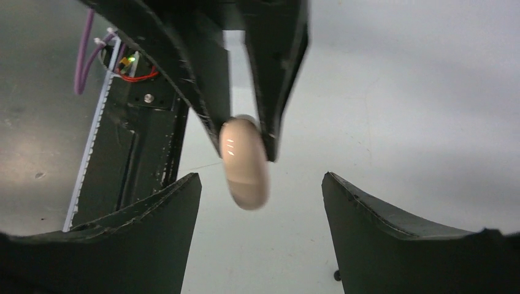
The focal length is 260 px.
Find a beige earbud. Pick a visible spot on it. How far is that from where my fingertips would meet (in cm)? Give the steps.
Where the fingertips would meet: pixel (261, 178), depth ≈ 14.9 cm
Beige earbud: pixel (243, 149), depth ≈ 13.6 cm
Forward = object depth − fingertip depth = 13.6 − 14.9 = -1.3 cm
Right of the fingertips ≈ -0.9 cm
Down from the fingertips ≈ -1.6 cm
Total distance = √(forward² + right² + down²) = √((-1.3)² + (-0.9)² + (-1.6)²) = 2.2 cm
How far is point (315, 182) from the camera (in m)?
0.426
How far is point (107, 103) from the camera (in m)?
0.427
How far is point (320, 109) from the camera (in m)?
0.457
